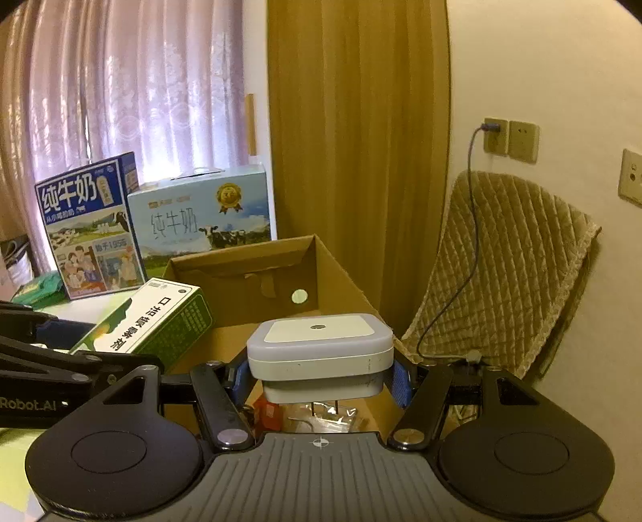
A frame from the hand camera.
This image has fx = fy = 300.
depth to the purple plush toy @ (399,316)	purple plush toy not visible
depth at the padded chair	0.517 m
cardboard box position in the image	(241,257)
